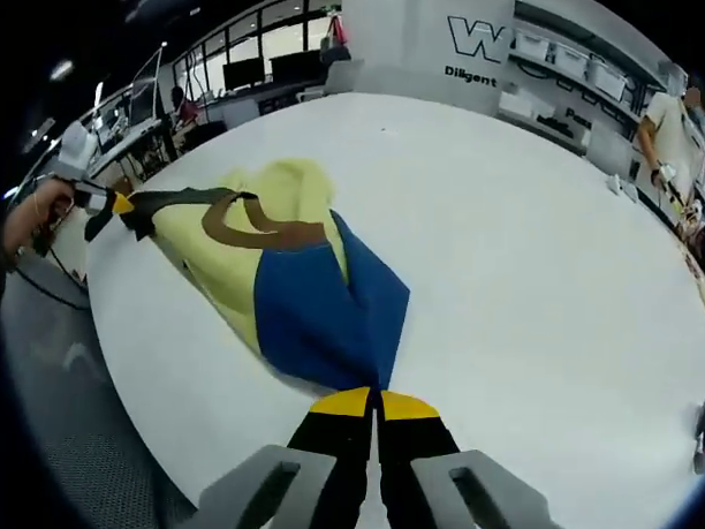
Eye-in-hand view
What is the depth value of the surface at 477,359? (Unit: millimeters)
137 millimeters
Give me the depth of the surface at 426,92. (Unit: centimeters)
198.5 centimeters
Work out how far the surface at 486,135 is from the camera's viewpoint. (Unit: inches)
19.5 inches
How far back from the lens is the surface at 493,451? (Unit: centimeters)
9.3 centimeters
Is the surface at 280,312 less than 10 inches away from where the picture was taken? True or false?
true
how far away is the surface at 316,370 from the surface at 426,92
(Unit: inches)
108.0 inches
